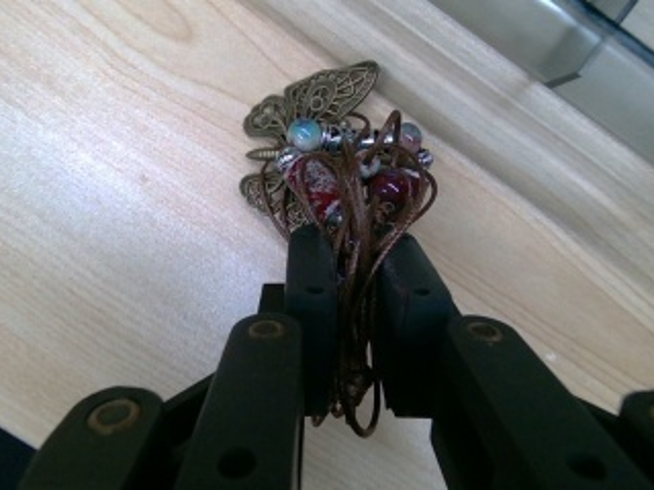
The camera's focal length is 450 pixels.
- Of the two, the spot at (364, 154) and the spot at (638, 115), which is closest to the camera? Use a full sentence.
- Between the spot at (638, 115) and the spot at (364, 154), the nearer to the camera turns out to be the spot at (364, 154).
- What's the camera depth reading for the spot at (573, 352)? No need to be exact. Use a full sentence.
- Relative to the camera, the spot at (573, 352) sits at a depth of 13 centimetres.
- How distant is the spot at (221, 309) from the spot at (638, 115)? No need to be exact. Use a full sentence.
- The Euclidean distance from the spot at (638, 115) to the spot at (221, 309) measures 13 centimetres.
